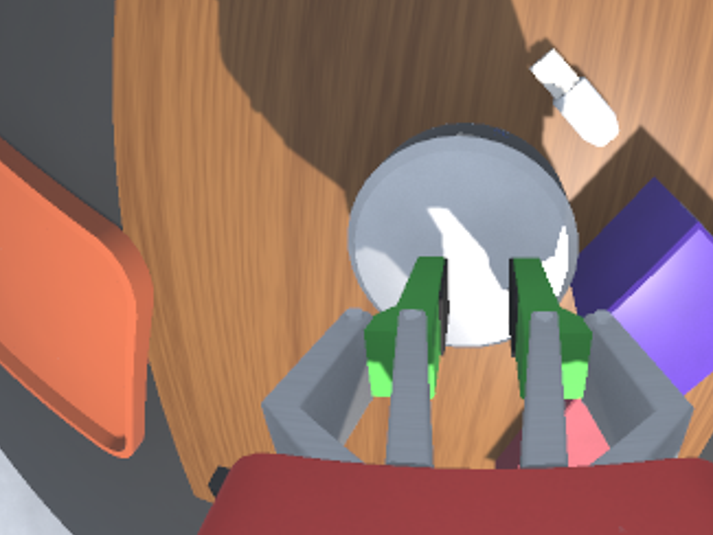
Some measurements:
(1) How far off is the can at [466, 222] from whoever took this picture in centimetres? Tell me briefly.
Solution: Looks like 16.1 centimetres.
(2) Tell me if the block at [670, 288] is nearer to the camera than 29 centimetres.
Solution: yes
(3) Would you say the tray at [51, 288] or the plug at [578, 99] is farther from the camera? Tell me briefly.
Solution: The tray is the farther one.
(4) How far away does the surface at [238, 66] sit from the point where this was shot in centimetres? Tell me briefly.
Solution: The camera is 19.6 centimetres from the surface at [238, 66].
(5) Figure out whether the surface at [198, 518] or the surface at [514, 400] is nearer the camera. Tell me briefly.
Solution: Going with the surface at [514, 400].
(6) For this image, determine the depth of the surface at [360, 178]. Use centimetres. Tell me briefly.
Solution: The depth is 20.2 centimetres.
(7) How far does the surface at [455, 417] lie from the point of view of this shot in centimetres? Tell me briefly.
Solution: It's 24.9 centimetres away.
